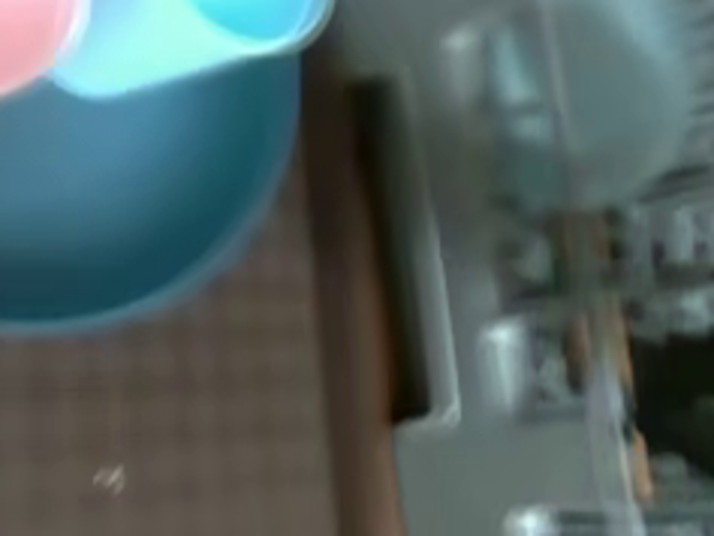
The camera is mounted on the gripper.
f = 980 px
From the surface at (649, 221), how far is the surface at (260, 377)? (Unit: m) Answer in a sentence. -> The vector from the surface at (649, 221) to the surface at (260, 377) has a length of 0.298m.
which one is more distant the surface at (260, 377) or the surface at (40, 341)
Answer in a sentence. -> Out of the surface at (260, 377) and the surface at (40, 341), the one further from the camera is the surface at (260, 377).
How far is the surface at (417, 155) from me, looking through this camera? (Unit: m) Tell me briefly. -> The camera is separated from the surface at (417, 155) by 0.401m.
